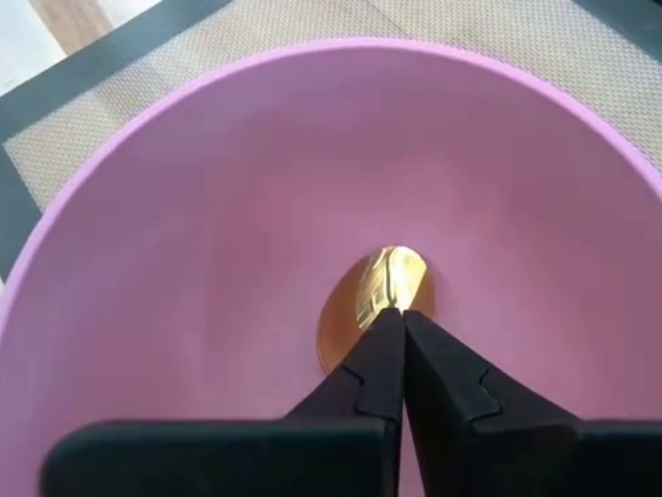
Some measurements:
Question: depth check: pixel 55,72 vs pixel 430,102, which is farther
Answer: Pixel 55,72

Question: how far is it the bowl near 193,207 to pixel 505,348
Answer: Approximately 0.101 metres

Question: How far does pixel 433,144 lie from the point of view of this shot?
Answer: Approximately 0.125 metres

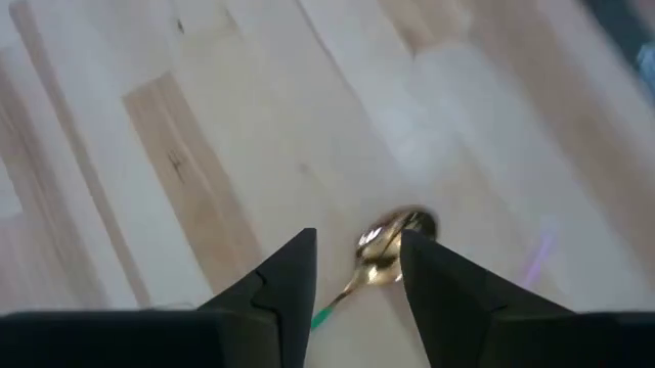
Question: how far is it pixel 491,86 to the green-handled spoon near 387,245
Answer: Approximately 0.115 metres

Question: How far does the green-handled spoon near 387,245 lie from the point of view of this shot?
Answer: Approximately 0.195 metres

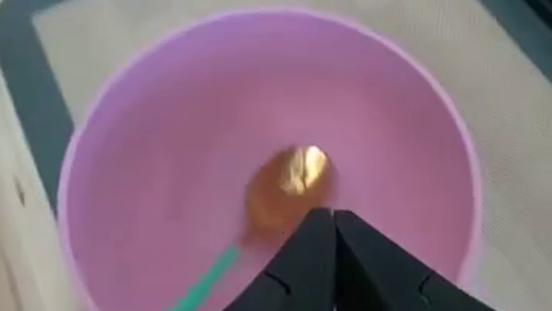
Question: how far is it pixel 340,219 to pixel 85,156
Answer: Approximately 0.121 metres

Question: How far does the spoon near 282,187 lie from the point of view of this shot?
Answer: Approximately 0.225 metres

